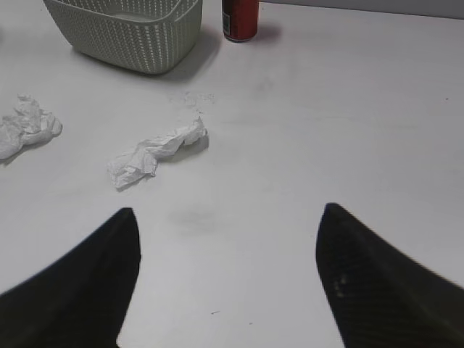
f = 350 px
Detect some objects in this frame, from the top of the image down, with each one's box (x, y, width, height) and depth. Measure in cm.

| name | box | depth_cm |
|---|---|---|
| gray plastic basket | [44, 0, 158, 74] | 44.1 |
| red can | [223, 0, 36, 42] | 52.2 |
| crumpled white tissue | [0, 95, 62, 65] | 42.2 |
| crumpled white tissue | [107, 117, 100, 71] | 39.1 |

